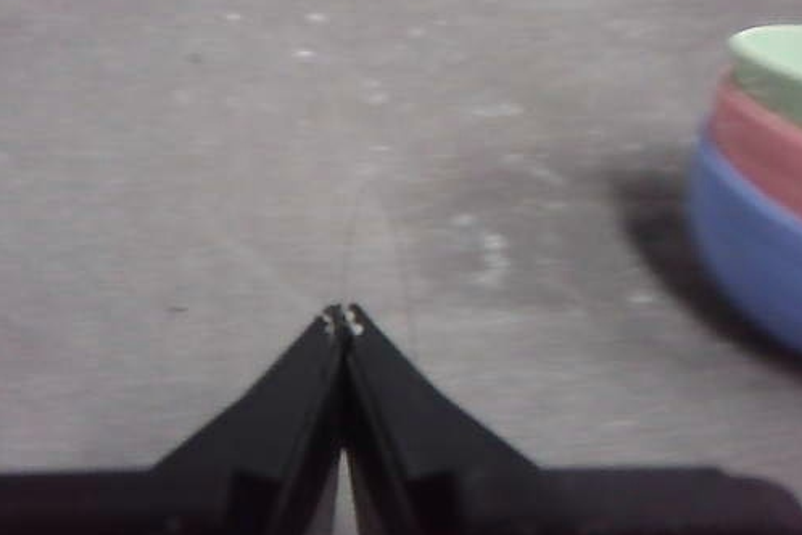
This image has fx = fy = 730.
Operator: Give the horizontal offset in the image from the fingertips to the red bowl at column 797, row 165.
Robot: right: 154 millimeters
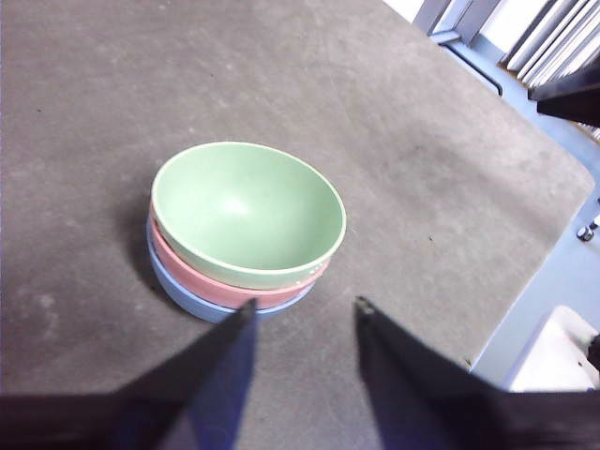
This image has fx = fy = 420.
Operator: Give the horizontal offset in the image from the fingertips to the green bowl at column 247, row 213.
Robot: left: 61 millimeters
